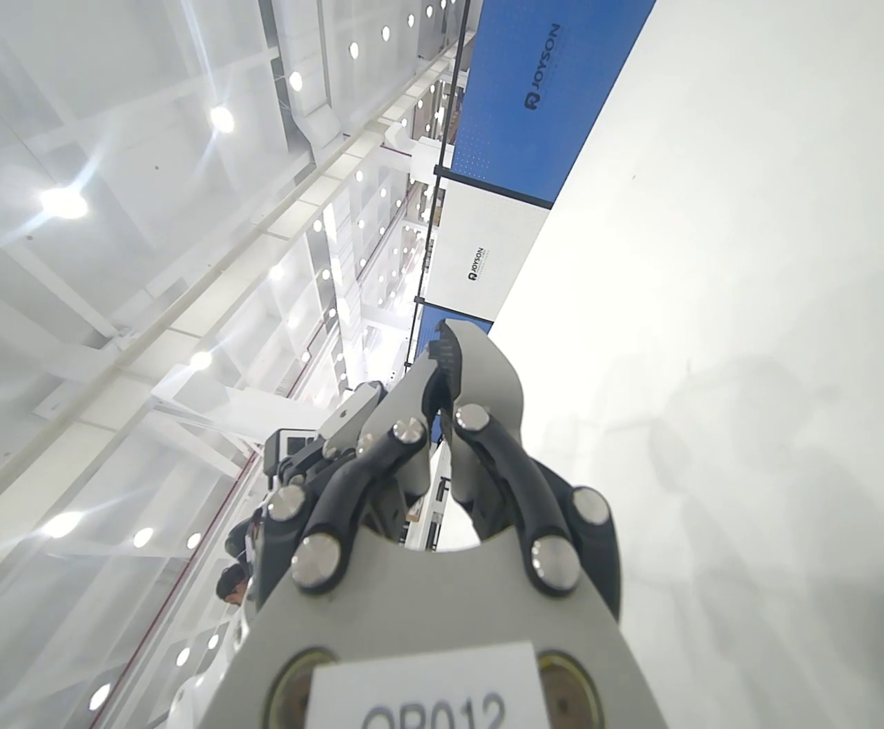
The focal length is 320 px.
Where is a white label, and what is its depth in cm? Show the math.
Pixel: (489, 687)
Endpoints: (311, 685), (540, 685)
Size in the image = 540 - 311 = 229 px
Actual size ≈ 3.4 cm
Distance from the camera = focal length * actual size / size in the image = 320 * 3.4 / 229 = 4.8 cm
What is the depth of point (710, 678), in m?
0.09
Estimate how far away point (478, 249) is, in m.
2.68
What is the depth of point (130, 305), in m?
3.82
